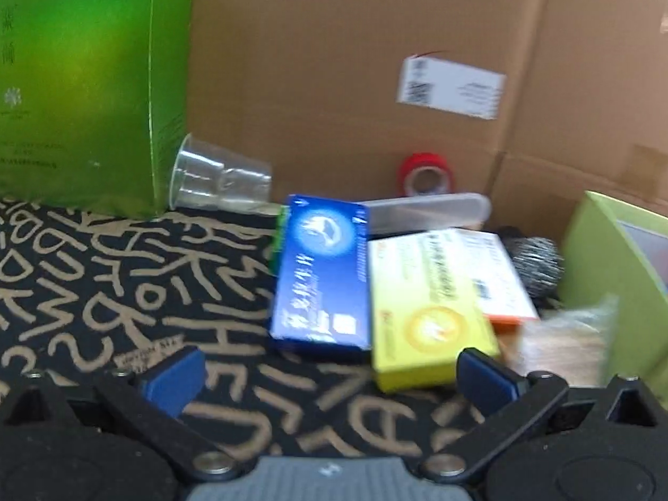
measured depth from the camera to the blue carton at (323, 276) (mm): 239
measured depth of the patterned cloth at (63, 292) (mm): 223
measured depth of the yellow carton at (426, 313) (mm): 224
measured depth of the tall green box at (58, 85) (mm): 226
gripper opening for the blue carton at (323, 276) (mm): 55
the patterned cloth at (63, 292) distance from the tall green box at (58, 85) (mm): 154
